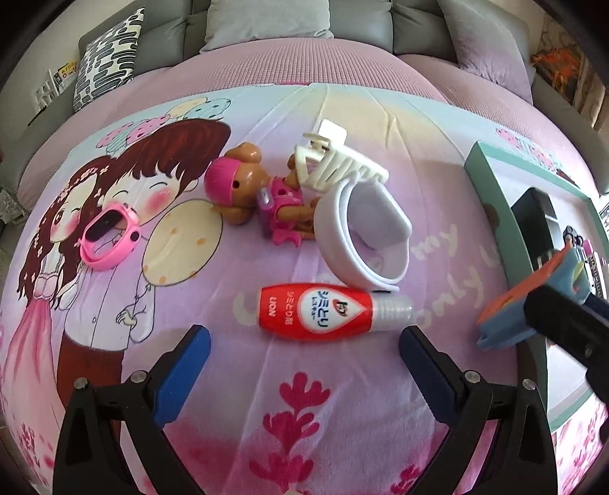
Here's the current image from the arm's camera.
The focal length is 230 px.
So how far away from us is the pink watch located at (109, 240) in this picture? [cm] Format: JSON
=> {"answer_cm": 14.3}
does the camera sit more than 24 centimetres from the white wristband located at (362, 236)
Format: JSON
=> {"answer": false}
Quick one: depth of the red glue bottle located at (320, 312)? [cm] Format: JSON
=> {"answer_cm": 10.0}
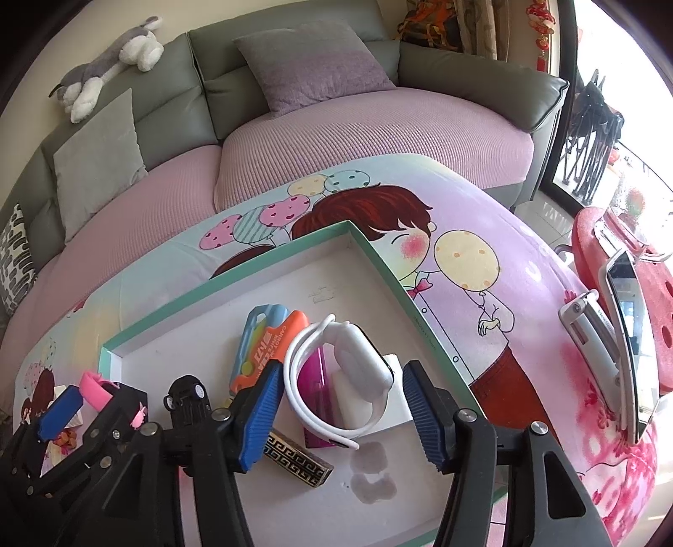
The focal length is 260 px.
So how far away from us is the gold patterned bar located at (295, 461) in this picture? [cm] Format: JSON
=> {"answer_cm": 12.7}
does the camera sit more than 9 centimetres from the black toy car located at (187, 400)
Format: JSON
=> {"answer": true}
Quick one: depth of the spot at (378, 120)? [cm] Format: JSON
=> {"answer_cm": 43.7}
